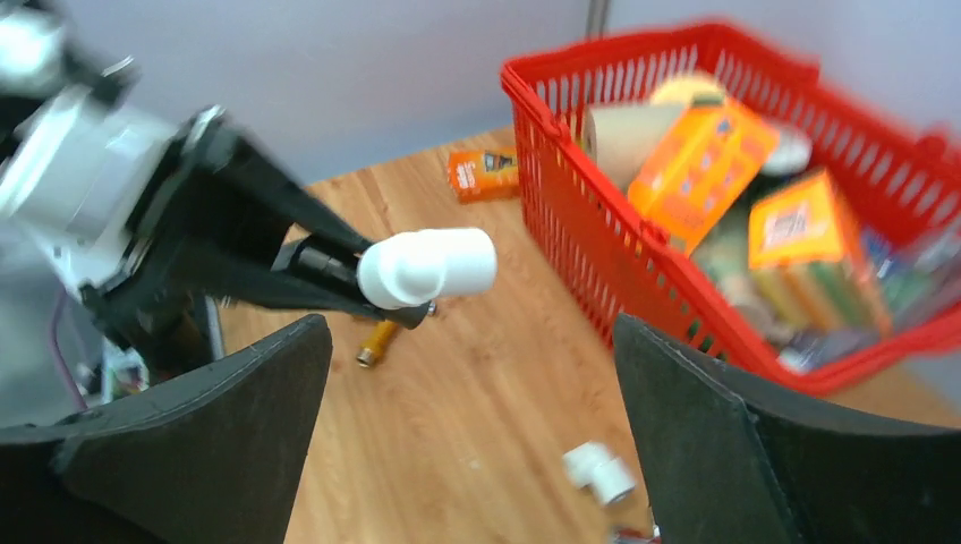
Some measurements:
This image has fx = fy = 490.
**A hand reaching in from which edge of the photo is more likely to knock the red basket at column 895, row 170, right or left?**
Right

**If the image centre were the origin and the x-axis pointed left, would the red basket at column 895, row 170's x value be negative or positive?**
Negative

